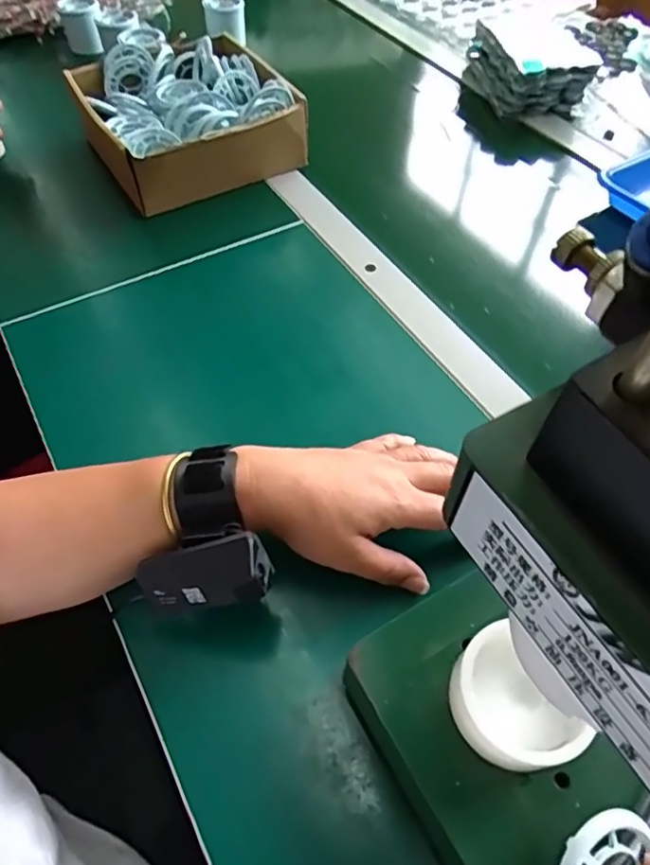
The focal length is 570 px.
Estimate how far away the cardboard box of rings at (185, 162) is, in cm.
66.0
